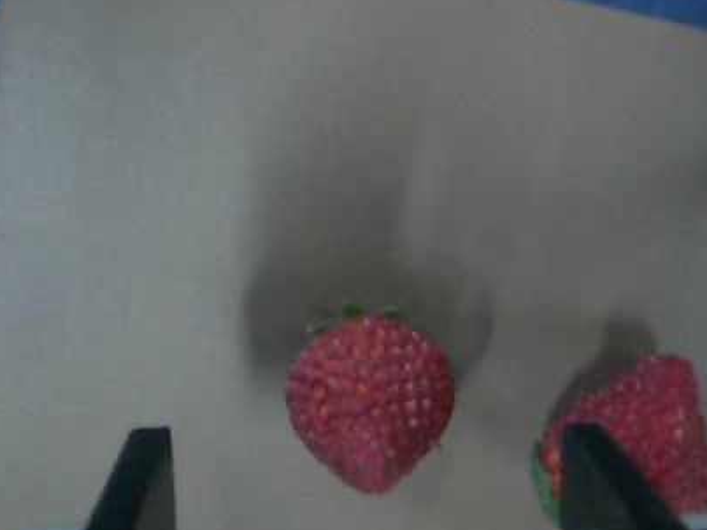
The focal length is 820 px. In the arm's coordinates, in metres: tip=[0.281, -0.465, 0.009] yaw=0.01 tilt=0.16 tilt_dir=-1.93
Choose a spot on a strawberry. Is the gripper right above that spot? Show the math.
Strawberry: at (372, 390)
Spot straight below the gripper: (364, 422)
Gap right in the picture ≈ 0.001 m
Gap up in the picture ≈ 0.022 m
Picture right, in the arm's axes = (cos(yaw), sin(yaw)) = (cos(0.01), sin(0.01)) = (1.000, 0.010)
Picture up, in the arm's axes = (-sin(yaw), cos(yaw)) = (-0.010, 1.000)
Move = gap right × picture right + gap up × picture up = 0.001 × (1.000, 0.010) + 0.022 × (-0.010, 1.000) = (0.001, 0.022) m
Target = tip + move = (0.281, -0.465) + (0.001, 0.022) = (0.282, -0.443) m
Distance to move = √(0.001² + 0.022²) = 0.022 m
Lined up (within 0.02 m)? 0.022 ≥ 0.02, so no
